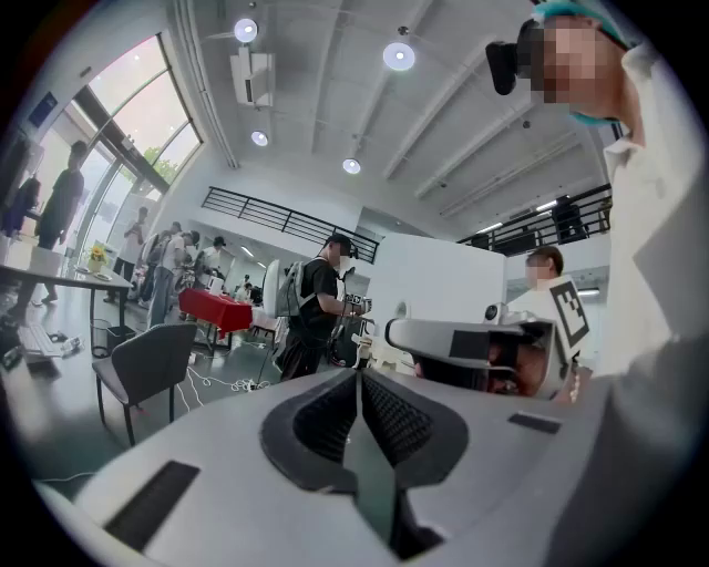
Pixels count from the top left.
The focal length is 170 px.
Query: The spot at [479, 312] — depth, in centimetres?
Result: approximately 163.7 cm
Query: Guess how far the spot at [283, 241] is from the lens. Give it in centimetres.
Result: approximately 478.7 cm
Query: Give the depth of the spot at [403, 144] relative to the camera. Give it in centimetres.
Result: approximately 422.2 cm
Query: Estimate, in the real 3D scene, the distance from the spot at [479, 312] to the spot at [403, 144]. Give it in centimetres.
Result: approximately 538.9 cm
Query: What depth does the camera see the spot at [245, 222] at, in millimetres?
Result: approximately 4479 mm
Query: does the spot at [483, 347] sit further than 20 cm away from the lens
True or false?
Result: false
